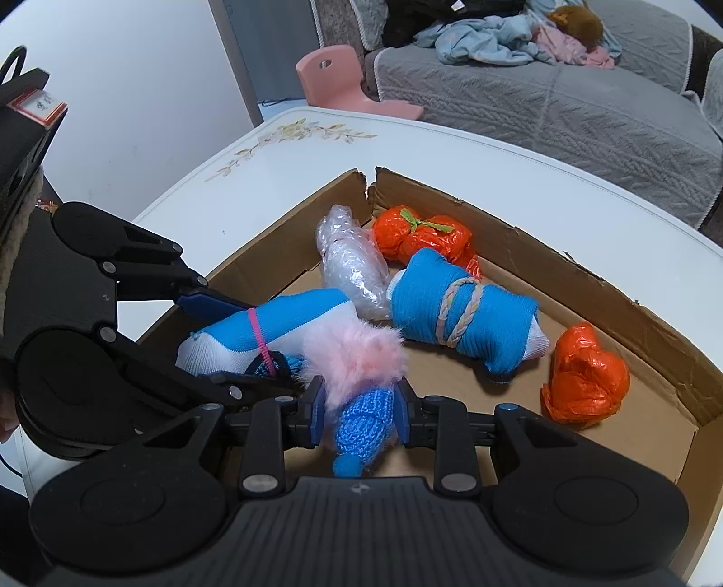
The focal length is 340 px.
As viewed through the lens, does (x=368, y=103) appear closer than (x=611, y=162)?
No

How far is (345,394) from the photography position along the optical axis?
4.77 inches

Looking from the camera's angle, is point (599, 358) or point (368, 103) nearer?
point (599, 358)

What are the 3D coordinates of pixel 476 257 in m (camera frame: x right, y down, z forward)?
(0.069, -0.036, 0.196)

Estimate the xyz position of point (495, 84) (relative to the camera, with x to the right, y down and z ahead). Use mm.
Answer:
(360, -638, 716)

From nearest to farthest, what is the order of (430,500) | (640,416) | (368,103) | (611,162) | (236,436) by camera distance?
(430,500)
(236,436)
(640,416)
(611,162)
(368,103)

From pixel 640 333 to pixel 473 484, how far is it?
0.154m

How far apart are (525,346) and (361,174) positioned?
151mm

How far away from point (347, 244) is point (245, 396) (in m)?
0.099

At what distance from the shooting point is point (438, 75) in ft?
2.552

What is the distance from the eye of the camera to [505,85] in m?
0.704

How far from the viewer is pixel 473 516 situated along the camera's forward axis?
4.8 centimetres

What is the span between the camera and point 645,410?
134 millimetres

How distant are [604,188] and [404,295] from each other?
26.5 centimetres

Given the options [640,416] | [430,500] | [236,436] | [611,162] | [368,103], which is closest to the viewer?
[430,500]

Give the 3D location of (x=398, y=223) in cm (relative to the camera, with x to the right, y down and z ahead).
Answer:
(2.0, -5.5, 19.5)

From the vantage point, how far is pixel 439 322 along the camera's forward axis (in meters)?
0.152

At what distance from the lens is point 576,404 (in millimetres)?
120

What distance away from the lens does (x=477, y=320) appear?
0.475 ft

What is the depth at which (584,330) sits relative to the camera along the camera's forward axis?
0.136 metres

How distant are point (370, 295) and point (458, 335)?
48 mm

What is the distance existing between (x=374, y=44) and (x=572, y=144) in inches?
28.05

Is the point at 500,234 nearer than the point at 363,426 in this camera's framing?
No
